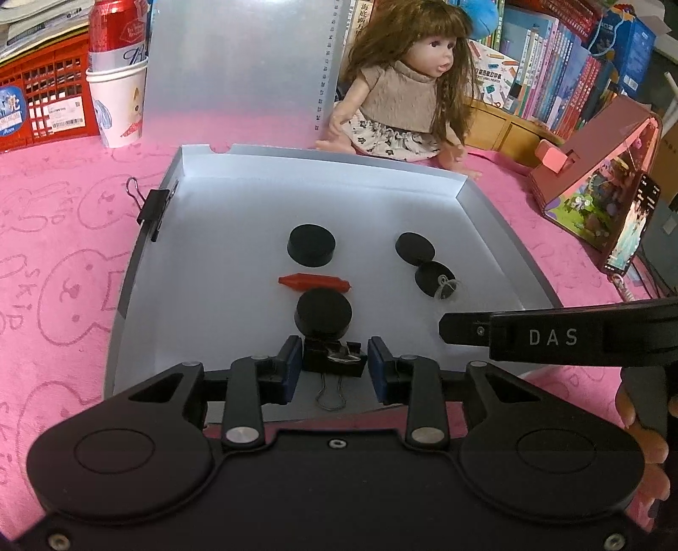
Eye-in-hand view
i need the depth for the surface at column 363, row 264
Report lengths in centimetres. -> 23.3 centimetres
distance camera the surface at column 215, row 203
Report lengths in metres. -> 0.239 metres
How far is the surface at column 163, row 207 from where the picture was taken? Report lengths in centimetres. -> 18.3 centimetres
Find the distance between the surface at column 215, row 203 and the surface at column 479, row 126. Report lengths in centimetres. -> 44.5 centimetres
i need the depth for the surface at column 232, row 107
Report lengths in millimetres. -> 305 millimetres
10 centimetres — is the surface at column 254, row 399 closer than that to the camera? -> Yes
